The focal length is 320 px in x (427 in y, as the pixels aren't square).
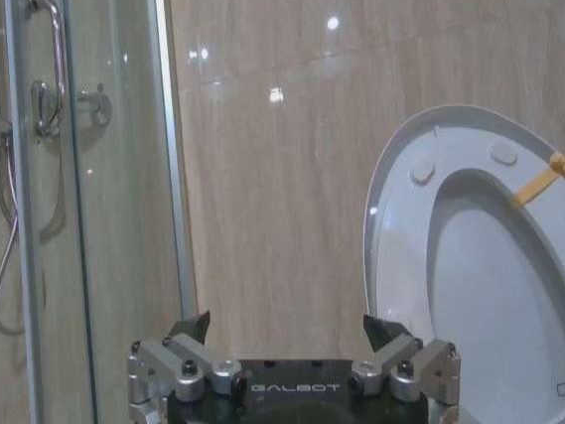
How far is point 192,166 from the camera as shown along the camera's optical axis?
872 mm

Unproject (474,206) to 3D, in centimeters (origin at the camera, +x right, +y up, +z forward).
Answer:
(33.3, 0.8, 56.8)

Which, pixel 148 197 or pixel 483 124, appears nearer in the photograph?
pixel 483 124

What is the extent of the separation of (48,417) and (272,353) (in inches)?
19.01

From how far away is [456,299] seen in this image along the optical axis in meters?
0.545

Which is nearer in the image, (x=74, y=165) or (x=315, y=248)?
(x=74, y=165)

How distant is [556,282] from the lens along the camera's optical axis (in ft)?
1.638

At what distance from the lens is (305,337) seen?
2.568 feet

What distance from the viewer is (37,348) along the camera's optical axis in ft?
1.247

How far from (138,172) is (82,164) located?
18.3cm

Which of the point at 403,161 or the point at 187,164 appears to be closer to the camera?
the point at 403,161

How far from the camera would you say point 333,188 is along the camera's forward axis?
0.829 meters

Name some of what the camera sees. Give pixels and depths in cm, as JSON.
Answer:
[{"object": "lid", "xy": [406, 169], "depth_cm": 57.2}]

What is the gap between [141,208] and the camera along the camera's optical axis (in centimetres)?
66.5

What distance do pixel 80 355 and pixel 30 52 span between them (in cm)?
32.6

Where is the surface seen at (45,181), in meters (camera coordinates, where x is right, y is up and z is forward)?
(-0.330, 0.032, 0.435)

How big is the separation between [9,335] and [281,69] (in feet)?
2.921

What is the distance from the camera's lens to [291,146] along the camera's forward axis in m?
0.852
